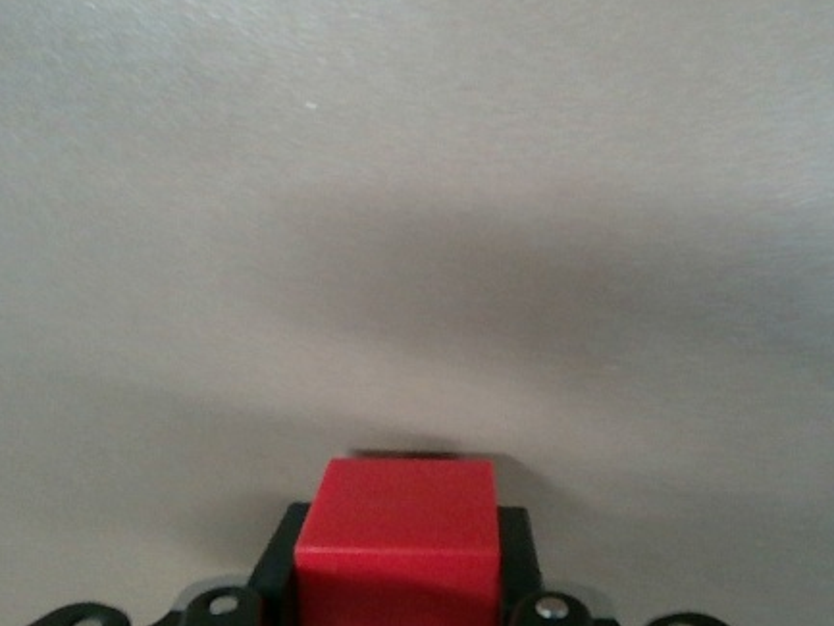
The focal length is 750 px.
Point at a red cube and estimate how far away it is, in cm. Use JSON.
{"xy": [397, 546], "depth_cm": 12.2}
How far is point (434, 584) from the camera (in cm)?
12.2
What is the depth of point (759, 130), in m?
0.142
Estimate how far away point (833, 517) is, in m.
0.158
